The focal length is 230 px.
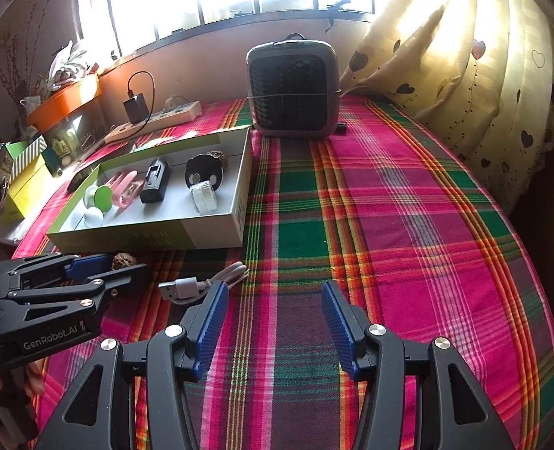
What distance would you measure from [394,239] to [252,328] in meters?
0.12

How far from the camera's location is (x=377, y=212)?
7.35 inches

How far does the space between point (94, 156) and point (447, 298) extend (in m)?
0.68

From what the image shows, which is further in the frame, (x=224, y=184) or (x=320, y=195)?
(x=224, y=184)

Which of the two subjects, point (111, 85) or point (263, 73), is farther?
point (111, 85)

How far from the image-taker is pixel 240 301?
14.4cm

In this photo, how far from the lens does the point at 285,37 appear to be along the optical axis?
0.40m

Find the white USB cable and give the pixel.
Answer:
(200, 284)

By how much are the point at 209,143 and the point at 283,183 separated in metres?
0.11

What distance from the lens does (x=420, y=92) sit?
39.4 cm

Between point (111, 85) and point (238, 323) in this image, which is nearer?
point (238, 323)

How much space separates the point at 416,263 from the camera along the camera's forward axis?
14.6 cm

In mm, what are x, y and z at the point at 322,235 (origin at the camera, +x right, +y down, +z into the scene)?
(35, 8, 175)

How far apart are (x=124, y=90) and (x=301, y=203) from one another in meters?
0.67

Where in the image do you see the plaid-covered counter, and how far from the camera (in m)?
(387, 220), 0.179 m

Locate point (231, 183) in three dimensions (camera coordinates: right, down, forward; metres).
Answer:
(-0.047, -0.043, 0.232)

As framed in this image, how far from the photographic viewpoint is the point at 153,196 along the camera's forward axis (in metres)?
0.22

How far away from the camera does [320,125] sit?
262mm

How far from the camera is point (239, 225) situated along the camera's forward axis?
0.562ft
